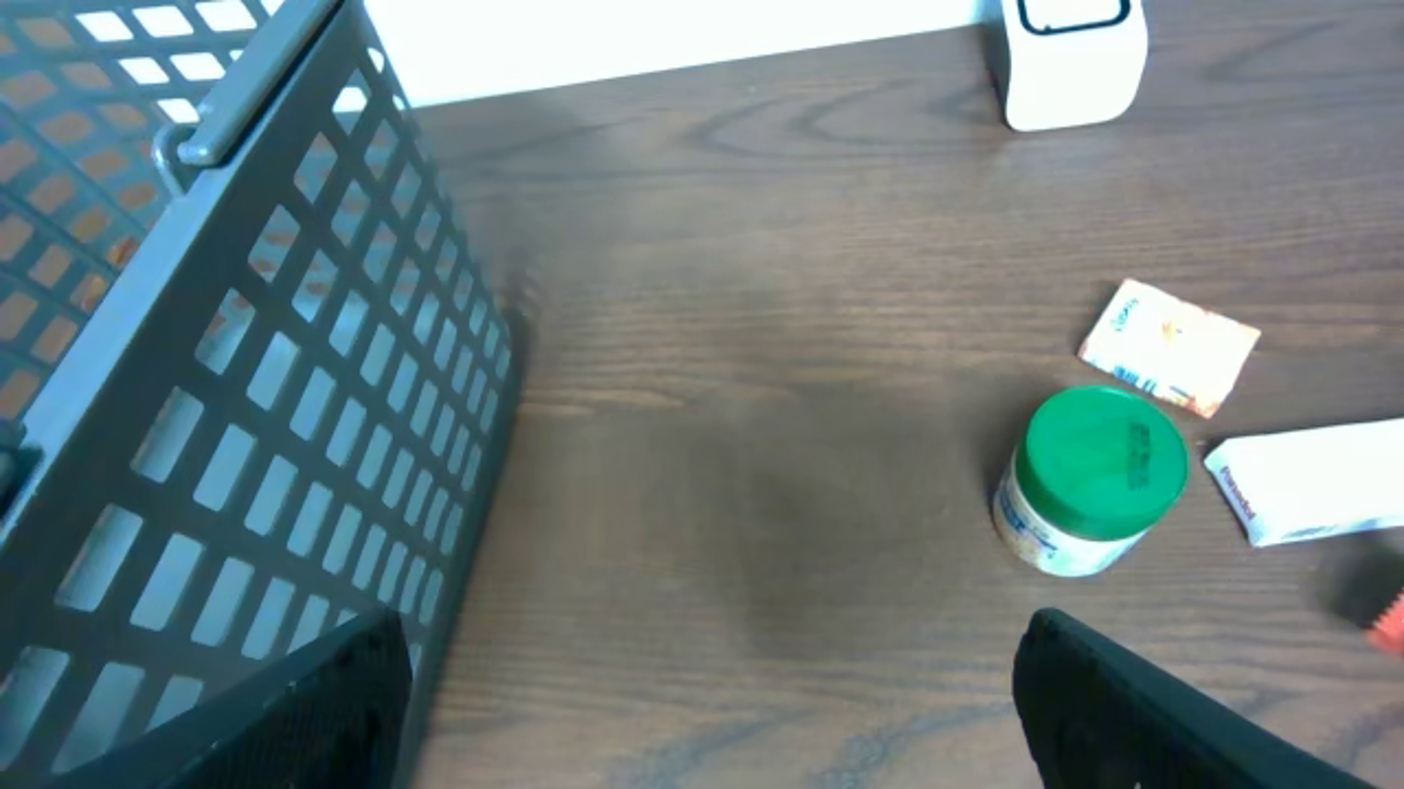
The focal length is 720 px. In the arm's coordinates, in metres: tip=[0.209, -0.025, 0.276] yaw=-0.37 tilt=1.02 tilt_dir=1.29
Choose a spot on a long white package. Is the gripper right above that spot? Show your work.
Long white package: pixel (1308, 481)
Where the gripper would land: (792, 780)
Gap right in the image ≈ 0.261 m
Gap up in the image ≈ 0.125 m
Image right, in the arm's axes = (cos(yaw), sin(yaw)) = (cos(-0.37), sin(-0.37)) = (0.932, -0.362)
Image up, in the arm's axes = (-sin(yaw), cos(yaw)) = (0.362, 0.932)
Move = gap right * image right + gap up * image up = 0.261 * (0.932, -0.362) + 0.125 * (0.362, 0.932) = (0.289, 0.022) m
Goal = tip + move = (0.209, -0.025) + (0.289, 0.022) = (0.498, -0.003) m
Distance to move = sqrt(0.289^2 + 0.022^2) = 0.290 m
Lined up (within 0.02 m)? 0.290 >= 0.02, so no
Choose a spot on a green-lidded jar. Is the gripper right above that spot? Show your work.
Green-lidded jar: pixel (1093, 481)
Where the gripper would land: (792, 780)
Gap right in the image ≈ 0.139 m
Gap up in the image ≈ 0.107 m
Image right, in the arm's axes = (cos(yaw), sin(yaw)) = (cos(-0.37), sin(-0.37)) = (0.932, -0.362)
Image up, in the arm's axes = (-sin(yaw), cos(yaw)) = (0.362, 0.932)
Move = gap right * image right + gap up * image up = 0.139 * (0.932, -0.362) + 0.107 * (0.362, 0.932) = (0.168, 0.049) m
Goal = tip + move = (0.209, -0.025) + (0.168, 0.049) = (0.377, 0.024) m
Distance to move = sqrt(0.168^2 + 0.049^2) = 0.175 m
Lined up (within 0.02 m)? 0.175 >= 0.02, so no
